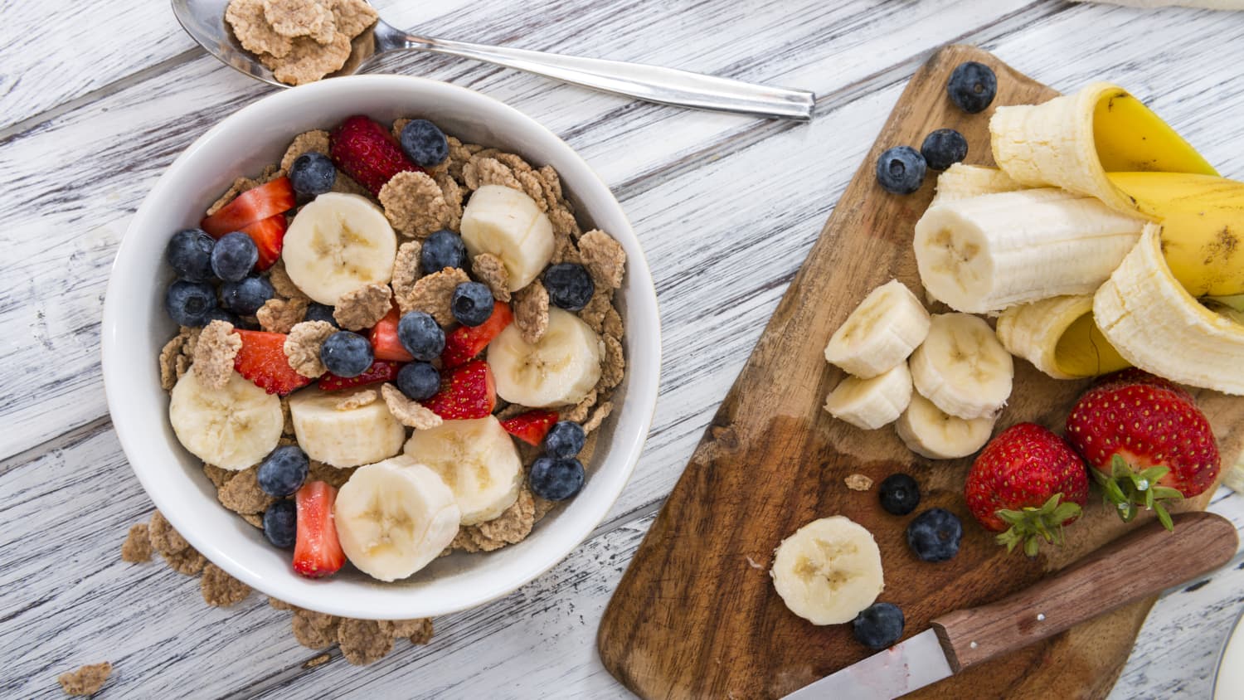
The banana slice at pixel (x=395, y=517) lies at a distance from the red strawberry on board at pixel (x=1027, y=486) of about 0.181 metres.
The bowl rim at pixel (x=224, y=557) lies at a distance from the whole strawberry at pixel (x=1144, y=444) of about 0.259 metres.
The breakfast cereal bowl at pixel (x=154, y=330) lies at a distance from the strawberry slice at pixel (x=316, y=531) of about 0.070 metres.
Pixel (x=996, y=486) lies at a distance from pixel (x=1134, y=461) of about 0.041 metres.
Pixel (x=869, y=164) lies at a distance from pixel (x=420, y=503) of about 0.171 metres.
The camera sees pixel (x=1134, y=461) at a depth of 0.356 metres.
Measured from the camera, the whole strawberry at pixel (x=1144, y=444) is 0.350 metres away.
